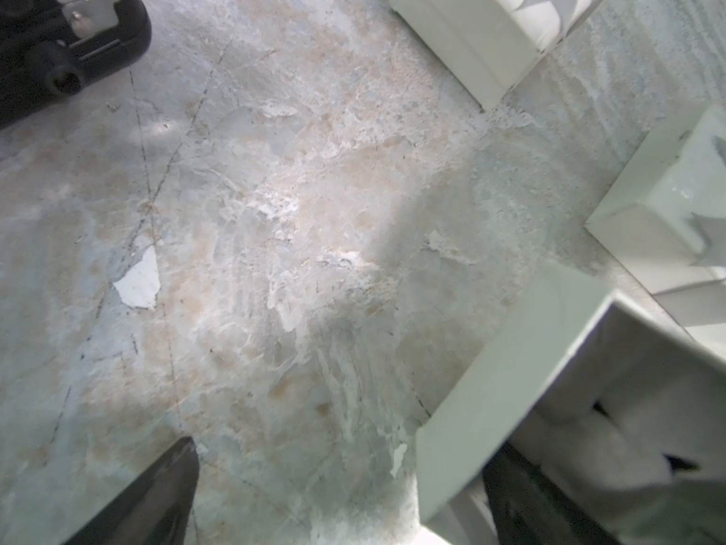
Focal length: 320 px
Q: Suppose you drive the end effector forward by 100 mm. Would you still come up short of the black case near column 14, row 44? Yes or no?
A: no
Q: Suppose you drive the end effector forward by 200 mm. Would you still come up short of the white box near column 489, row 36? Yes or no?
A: no
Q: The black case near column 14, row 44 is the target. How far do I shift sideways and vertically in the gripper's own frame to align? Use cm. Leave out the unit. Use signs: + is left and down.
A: (+9.8, -10.1)
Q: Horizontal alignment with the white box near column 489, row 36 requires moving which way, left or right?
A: right
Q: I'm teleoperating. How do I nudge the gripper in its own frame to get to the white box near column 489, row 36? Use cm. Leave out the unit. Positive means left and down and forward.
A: (-6.3, -10.9, +9.8)
